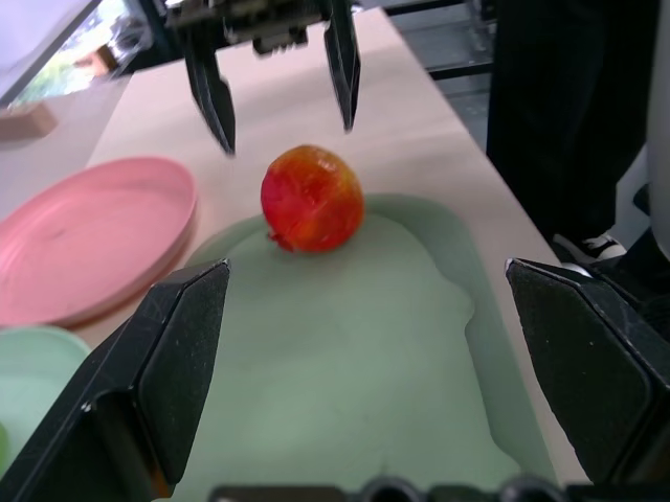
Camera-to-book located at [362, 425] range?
I can't spot any book.
between the surface at [198, 237] and the surface at [277, 439] which is further from camera
the surface at [198, 237]
Give a pixel on an apple, and its distance along the optical axis in m.
[313, 198], 0.246 metres
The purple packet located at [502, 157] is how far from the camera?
There isn't a purple packet in this view.
